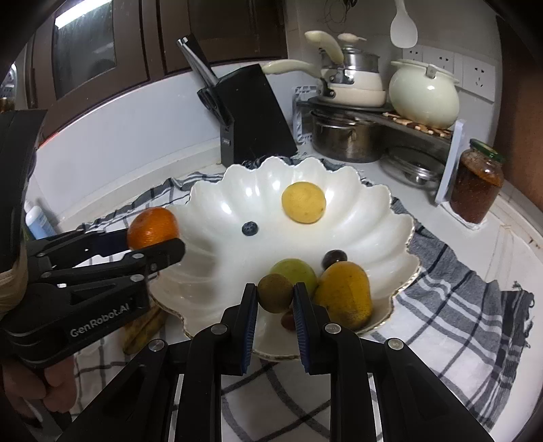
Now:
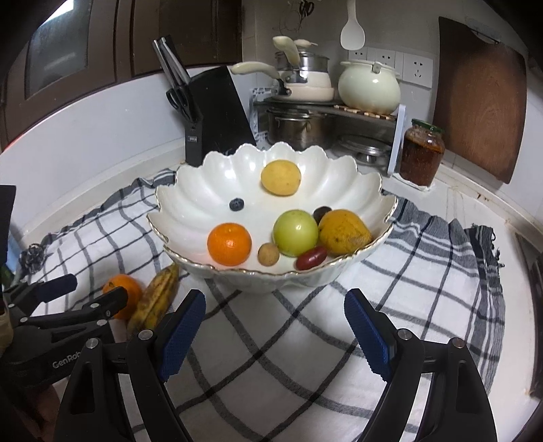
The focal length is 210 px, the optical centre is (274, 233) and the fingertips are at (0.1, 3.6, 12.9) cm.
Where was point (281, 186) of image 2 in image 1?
[299, 215]
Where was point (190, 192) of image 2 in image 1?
[204, 210]
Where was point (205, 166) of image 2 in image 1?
[224, 181]
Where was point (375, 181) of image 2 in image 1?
[406, 228]
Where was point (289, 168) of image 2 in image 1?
[310, 195]
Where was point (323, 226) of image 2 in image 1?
[322, 282]
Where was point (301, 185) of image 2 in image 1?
[326, 213]
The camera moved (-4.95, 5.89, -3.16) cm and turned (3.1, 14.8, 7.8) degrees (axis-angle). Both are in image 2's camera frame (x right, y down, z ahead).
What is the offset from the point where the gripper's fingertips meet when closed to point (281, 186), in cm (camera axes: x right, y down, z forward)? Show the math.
Same point in image 1: (299, 215)
Lens distortion: small
With the camera's turn undone = (299, 215) rotated by (-3.1, -14.8, -7.8) degrees = (243, 227)
Disparity in y = 227 − 186 = 41 px
Pixels from centre = 227 − 233 = -6 px
Depth = (focal length × move down − pixels from centre × move ahead) ÷ disparity = (210 × 5.89 − (-6) × (-3.16)) ÷ 41 = (1236.9 − 18.96) ÷ 41 = 1217.94 ÷ 41 = 29.7 cm
Right of the camera = (x − centre x) × depth ÷ focal length = (281 − 274) × 29.7 ÷ 210 = 1.0 cm
Down from the camera = (y − centre y) × depth ÷ focal length = (186 − 233) × 29.7 ÷ 210 = -6.6 cm
From the fingertips = (right, down, depth) − fingertips = (1.0, -6.6, 29.7) − (0.1, 3.6, 12.9) = (0.9, -10.2, 16.8) cm
Between the fingers? no
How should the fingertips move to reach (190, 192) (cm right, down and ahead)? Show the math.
Same point in image 1: (204, 210)
Lens distortion: small
With the camera's turn undone = (204, 210) rotated by (-3.1, -14.8, -7.8) degrees = (135, 234)
Disparity in x = 135 − 190 = -55 px
Pixels from centre = 135 − 274 = -139 px
Depth = (focal length × move right − pixels from centre × move ahead) ÷ disparity = (210 × (-4.95) − (-139) × (-3.16)) ÷ (-55) = (-1039.5 − 439.24) ÷ (-55) = -1478.74 ÷ (-55) = 26.9 cm
Right of the camera ≈ -11.6 cm
Down from the camera ≈ -5.6 cm
From the fingertips = (right, down, depth) − fingertips = (-11.6, -5.6, 26.9) − (0.1, 3.6, 12.9) = (-11.7, -9.2, 14.0) cm
Between the fingers? no
